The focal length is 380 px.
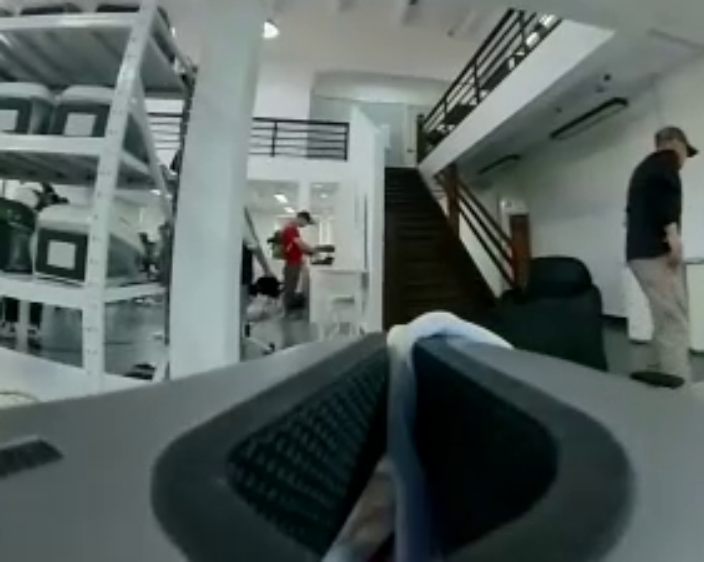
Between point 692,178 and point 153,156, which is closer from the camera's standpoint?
point 153,156

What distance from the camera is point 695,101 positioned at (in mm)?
2298

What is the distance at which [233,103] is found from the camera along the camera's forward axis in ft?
4.690

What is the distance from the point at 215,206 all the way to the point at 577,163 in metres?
4.465

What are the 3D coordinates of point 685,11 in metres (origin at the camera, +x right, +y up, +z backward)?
(2.461, 1.806, -1.636)

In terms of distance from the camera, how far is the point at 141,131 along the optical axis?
1123mm

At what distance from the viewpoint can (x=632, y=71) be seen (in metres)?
2.681

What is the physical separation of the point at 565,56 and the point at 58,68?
11.398 feet

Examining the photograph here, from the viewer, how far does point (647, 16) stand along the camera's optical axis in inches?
64.21

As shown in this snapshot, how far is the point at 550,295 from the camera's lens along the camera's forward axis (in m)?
1.539

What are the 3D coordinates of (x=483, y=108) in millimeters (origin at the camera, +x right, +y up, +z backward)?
(1649, 2115, -4208)

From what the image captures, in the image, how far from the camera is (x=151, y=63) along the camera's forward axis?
121.7 cm

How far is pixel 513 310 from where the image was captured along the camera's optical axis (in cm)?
153.8

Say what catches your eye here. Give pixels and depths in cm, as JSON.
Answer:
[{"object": "standing person", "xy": [660, 256], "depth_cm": 160.2}]

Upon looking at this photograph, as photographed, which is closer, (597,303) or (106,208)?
(106,208)

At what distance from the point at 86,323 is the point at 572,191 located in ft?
16.383

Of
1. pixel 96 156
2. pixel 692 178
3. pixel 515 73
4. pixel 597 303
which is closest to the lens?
pixel 96 156

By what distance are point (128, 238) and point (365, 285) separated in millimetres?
2674
